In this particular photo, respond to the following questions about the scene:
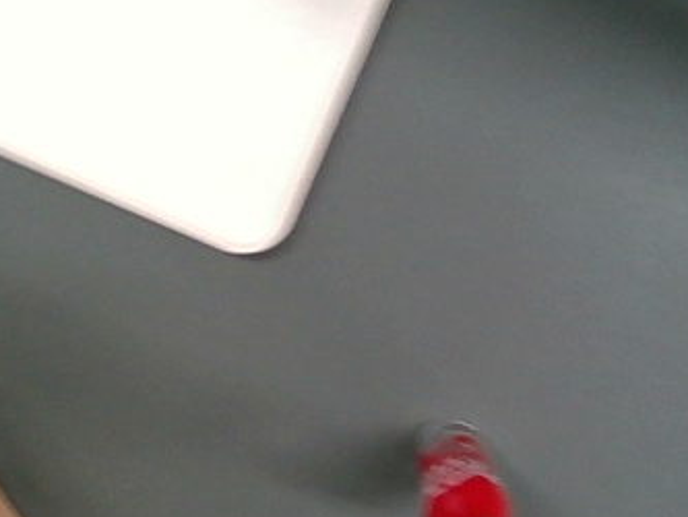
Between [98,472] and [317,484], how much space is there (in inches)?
6.58

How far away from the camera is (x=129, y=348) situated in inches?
23.13

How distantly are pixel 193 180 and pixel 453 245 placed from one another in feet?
0.625

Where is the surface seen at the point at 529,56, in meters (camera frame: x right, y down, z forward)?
(0.128, -0.138, 0.556)

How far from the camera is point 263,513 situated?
0.595 meters

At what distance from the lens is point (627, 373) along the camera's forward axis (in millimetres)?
573

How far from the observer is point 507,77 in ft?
1.830

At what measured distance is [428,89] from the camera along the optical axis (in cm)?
56.1

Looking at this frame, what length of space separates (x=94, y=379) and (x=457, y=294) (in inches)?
10.87

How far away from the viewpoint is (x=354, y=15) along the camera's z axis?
1.830 ft

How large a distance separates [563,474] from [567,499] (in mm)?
20

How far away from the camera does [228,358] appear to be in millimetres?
585

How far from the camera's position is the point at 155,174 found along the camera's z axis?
1.880ft

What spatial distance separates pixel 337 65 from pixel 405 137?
0.225 ft

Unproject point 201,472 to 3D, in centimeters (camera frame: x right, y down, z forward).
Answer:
(-10.8, 16.2, 59.4)

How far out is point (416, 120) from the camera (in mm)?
563

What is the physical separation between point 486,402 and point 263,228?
0.676ft

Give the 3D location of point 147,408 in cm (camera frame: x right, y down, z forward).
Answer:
(-14.7, 11.2, 59.1)
